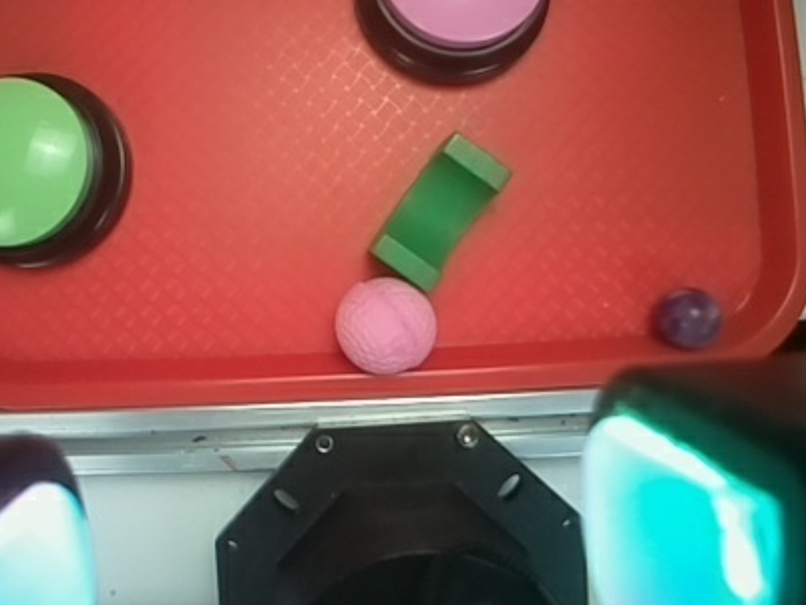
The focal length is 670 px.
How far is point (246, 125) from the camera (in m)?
0.300
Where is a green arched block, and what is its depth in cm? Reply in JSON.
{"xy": [443, 216], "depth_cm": 28.4}
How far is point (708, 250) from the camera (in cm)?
29.8
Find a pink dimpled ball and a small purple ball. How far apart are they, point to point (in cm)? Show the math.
Pink dimpled ball: at (386, 324), depth ≈ 27.1 cm
Small purple ball: at (688, 318), depth ≈ 27.8 cm
Difference across the image ≈ 13.0 cm
Depth difference = 27.8 - 27.1 = 0.7 cm
Distance = sqrt(difference across the image^2 + depth difference^2) = sqrt(13.0^2 + 0.7^2) = 13.0 cm
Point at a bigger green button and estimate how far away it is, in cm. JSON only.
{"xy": [15, 163], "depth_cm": 26.3}
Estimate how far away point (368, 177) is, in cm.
30.0
